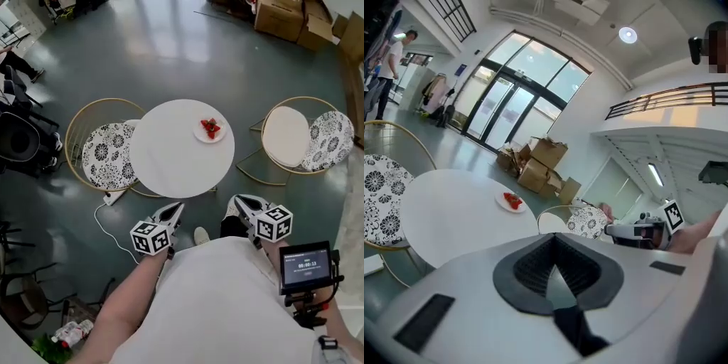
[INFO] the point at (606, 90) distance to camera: 2.71 meters
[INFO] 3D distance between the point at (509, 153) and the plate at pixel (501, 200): 2.48 meters
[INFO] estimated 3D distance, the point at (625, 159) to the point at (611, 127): 2.12 meters
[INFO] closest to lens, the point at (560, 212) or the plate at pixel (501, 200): The plate at pixel (501, 200)
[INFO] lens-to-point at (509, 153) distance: 2.68 meters
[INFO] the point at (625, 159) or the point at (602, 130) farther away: The point at (625, 159)
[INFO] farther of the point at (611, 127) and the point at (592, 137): The point at (592, 137)
